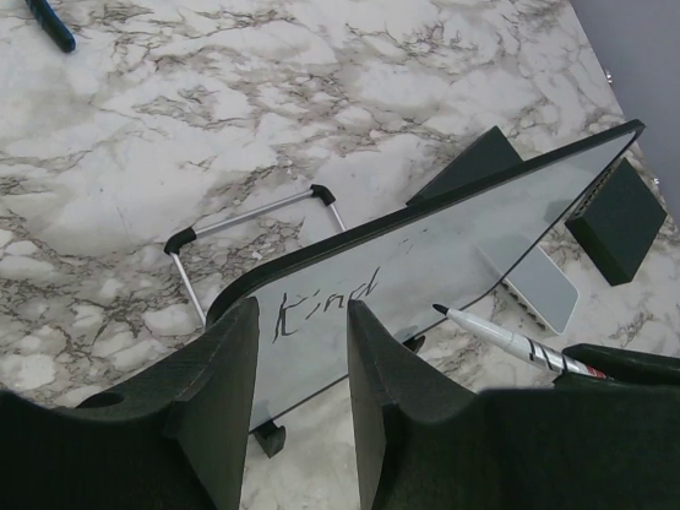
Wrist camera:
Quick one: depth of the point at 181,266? Looks like 35.0 centimeters.
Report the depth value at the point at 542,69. That's 66.6 centimeters.
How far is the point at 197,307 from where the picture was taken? 34.9 centimeters.
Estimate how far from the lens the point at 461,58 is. Estimated at 58.8 centimeters.
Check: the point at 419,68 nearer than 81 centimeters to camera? Yes
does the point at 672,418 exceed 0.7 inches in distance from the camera Yes
